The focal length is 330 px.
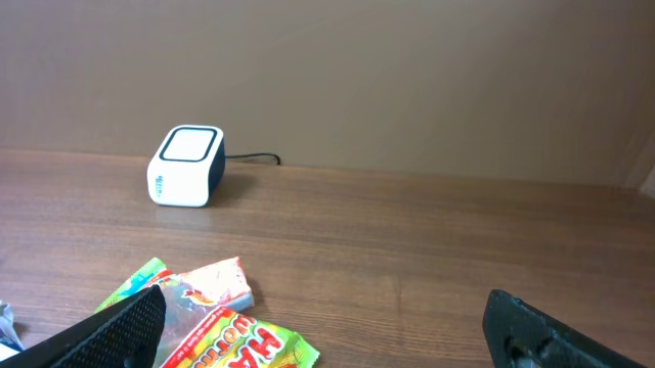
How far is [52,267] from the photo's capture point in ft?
1.180

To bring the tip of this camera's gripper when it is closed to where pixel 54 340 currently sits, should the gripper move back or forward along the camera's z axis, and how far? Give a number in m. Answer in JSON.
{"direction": "back", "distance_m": 0.032}

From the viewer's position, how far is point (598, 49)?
0.515 metres

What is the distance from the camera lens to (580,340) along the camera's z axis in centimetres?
6.4

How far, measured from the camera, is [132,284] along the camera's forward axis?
293mm

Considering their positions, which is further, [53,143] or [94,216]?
[53,143]

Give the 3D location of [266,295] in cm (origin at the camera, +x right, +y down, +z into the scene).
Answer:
(-5.9, 11.5, 33.7)

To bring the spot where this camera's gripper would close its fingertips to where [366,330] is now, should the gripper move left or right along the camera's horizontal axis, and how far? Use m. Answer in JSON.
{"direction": "right", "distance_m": 0.039}

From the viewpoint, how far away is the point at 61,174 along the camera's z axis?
56.5 cm

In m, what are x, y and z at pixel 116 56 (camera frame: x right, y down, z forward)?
(-0.360, -0.218, 0.569)

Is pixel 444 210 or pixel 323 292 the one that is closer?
pixel 323 292

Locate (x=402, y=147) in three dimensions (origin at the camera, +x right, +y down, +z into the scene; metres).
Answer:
(0.143, -0.064, 0.608)

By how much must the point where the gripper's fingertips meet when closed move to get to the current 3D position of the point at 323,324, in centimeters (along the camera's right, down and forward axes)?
(0.0, 9.7, 21.3)

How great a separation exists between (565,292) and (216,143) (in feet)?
1.602

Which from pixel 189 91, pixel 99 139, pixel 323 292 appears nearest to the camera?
pixel 323 292

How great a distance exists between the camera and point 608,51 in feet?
1.690

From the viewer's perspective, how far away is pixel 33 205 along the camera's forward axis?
1.548ft

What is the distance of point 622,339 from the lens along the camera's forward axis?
306 mm

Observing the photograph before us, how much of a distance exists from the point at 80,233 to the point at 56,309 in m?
0.133

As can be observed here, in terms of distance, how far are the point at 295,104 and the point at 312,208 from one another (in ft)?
0.656

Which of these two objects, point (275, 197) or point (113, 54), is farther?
point (113, 54)

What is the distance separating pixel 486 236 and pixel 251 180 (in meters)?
0.374

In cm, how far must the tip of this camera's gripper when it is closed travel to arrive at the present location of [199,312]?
20.5

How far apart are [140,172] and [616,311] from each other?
0.686 metres

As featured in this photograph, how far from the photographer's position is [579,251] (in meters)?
0.427

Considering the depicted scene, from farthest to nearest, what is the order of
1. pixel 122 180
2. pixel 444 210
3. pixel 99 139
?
1. pixel 99 139
2. pixel 122 180
3. pixel 444 210

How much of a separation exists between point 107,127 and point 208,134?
25.4 cm
